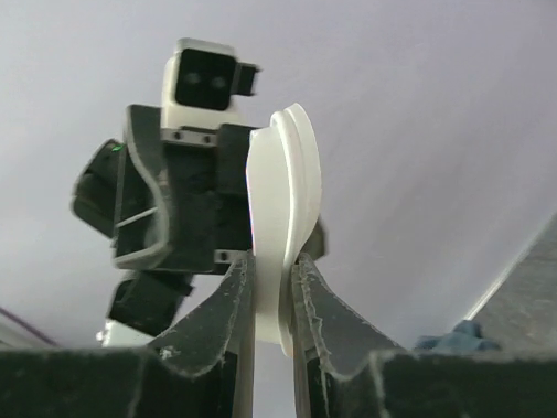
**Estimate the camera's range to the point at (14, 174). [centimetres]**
~77.4 cm

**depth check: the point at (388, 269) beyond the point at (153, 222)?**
yes

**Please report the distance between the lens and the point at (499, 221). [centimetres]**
~82.6 cm

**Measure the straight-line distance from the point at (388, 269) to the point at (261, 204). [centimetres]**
~73.9 cm

